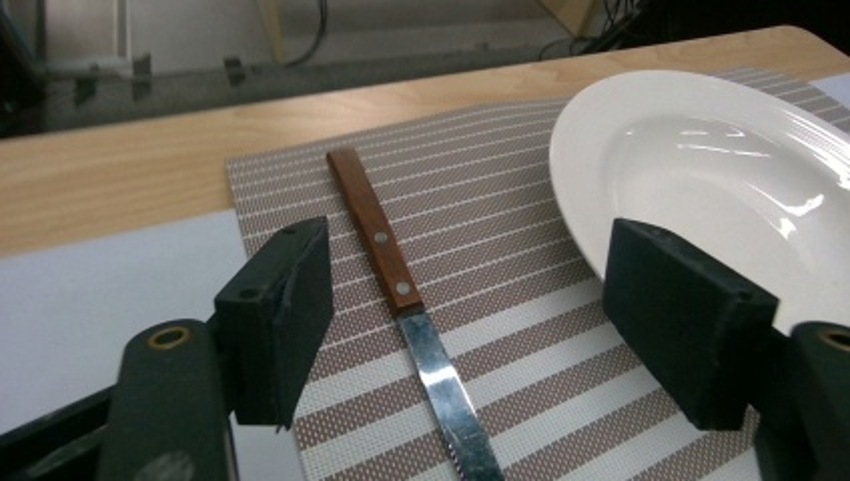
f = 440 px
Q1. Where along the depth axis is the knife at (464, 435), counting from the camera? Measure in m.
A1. About 0.164 m.

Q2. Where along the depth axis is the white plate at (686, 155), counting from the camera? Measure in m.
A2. About 0.262 m.

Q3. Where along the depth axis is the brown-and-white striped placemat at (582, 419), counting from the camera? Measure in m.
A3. About 0.175 m.

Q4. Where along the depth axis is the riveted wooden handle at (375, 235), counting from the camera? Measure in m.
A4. About 0.203 m.

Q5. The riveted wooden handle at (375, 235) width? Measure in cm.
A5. About 1.5 cm.

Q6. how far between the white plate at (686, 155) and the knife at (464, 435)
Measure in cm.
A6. About 21.4 cm.

